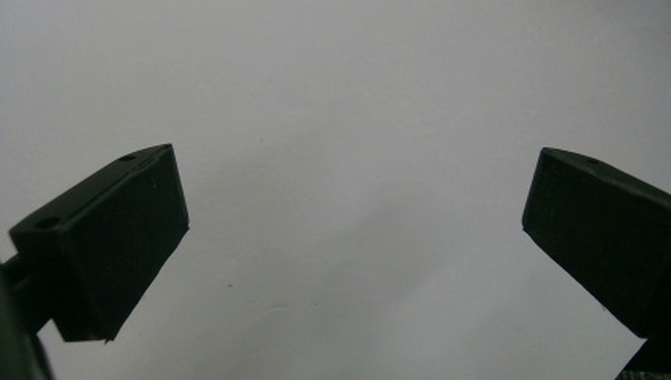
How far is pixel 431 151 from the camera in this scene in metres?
0.210

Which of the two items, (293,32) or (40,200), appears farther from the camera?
(293,32)

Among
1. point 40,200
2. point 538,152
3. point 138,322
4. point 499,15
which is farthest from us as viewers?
point 499,15

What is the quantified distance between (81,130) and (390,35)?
22.0 centimetres

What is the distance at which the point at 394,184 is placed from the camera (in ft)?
0.642

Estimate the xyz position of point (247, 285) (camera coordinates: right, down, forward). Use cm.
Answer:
(-4.1, 4.4, 16.0)

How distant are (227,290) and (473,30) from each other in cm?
26.9

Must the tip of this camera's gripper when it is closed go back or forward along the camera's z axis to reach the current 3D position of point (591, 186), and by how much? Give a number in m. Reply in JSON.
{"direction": "back", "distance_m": 0.035}

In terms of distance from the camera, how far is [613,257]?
2.69 inches

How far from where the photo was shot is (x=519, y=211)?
193mm

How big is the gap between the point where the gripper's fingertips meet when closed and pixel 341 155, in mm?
97

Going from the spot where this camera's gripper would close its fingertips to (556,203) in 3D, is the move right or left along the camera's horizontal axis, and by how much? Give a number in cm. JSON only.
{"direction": "right", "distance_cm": 4.8}

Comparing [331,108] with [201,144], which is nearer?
[201,144]

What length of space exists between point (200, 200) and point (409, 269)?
0.114 metres

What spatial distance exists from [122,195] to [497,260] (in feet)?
0.557

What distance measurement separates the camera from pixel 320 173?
0.644 feet

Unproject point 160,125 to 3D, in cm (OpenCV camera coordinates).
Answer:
(-10.5, -3.9, 20.5)

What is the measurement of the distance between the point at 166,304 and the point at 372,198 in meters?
0.113

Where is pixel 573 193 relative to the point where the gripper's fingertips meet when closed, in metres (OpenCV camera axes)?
(0.049, 0.005, -0.031)

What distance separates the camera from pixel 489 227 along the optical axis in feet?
0.611

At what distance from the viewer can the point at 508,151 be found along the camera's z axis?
21.5 cm

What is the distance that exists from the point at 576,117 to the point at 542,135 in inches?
1.41

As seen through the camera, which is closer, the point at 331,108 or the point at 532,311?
the point at 532,311

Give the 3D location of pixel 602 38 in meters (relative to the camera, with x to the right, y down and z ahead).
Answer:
(0.224, -0.128, 0.287)

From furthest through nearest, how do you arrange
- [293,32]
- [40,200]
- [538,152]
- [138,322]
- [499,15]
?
1. [499,15]
2. [293,32]
3. [538,152]
4. [40,200]
5. [138,322]

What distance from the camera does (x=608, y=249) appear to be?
6.9 cm

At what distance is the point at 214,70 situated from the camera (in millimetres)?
233
